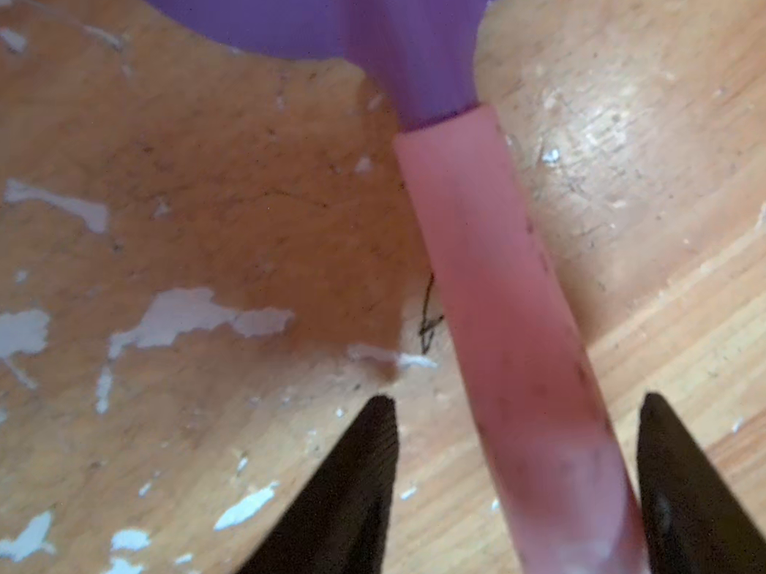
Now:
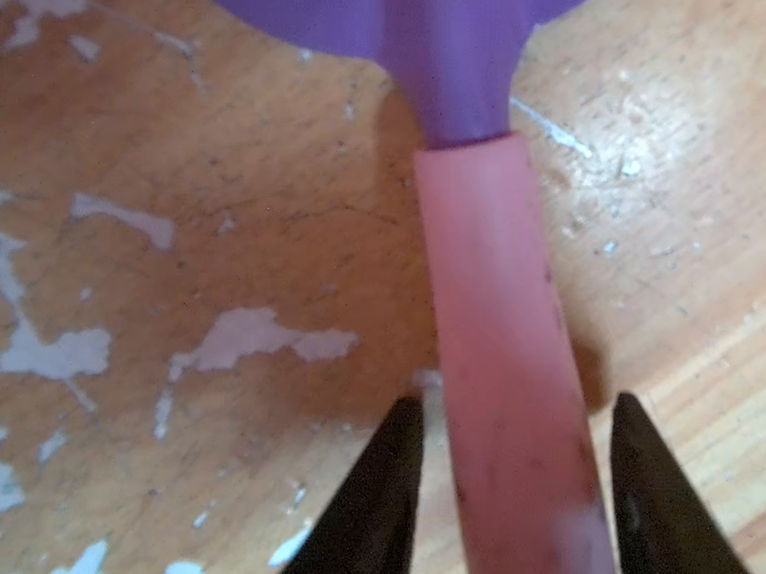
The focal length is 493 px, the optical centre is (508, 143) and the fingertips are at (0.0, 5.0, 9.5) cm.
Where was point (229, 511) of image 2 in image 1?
[173, 480]
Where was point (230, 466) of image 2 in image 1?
[172, 438]
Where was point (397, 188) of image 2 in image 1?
[328, 174]
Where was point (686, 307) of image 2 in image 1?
[605, 282]
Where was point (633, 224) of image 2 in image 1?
[554, 207]
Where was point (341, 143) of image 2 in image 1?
[272, 132]
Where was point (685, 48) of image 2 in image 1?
[598, 46]
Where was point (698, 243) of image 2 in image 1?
[614, 224]
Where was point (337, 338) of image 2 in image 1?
[275, 316]
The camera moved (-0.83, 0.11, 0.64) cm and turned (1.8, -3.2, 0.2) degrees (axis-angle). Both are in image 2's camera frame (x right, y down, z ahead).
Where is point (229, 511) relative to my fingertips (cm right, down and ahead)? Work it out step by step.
Match in image 1: (173, 480)
Lens distortion: small
Corrected for the turn = (173, 480) rotated by (-1.8, 3.2, -0.2) degrees = (206, 492)
Shift in x = 206 - 229 = -23 px
Pixels from centre = 206 - 508 = -302 px
Depth = (focal length × move right - pixels from centre × move ahead) / shift = (493 × (-0.83) - (-302) × 0.64) / (-23) = (-409.19 - (-193.28)) / (-23) = -215.91 / (-23) = 9.4 cm
Right of the camera ≈ -5.3 cm
Down from the camera ≈ 6.6 cm
From the fingertips = (right, down, depth) - fingertips = (-5.3, 6.6, 9.4) - (0.0, 5.0, 9.5) = (-5.3, 1.6, -0.1) cm
Between the fingers? no
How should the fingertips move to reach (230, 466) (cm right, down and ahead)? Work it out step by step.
Match in image 1: (172, 438)
Lens distortion: small
Corrected for the turn = (172, 438) rotated by (-1.8, 3.2, -0.2) degrees = (206, 450)
Shift in x = 206 - 230 = -24 px
Pixels from centre = 206 - 508 = -302 px
Depth = (focal length × move right - pixels from centre × move ahead) / shift = (493 × (-0.83) - (-302) × 0.64) / (-24) = (-409.19 - (-193.28)) / (-24) = -215.91 / (-24) = 9.0 cm
Right of the camera ≈ -5.1 cm
Down from the camera ≈ 5.6 cm
From the fingertips = (right, down, depth) - fingertips = (-5.1, 5.6, 9.0) - (0.0, 5.0, 9.5) = (-5.1, 0.6, -0.5) cm
Between the fingers? no
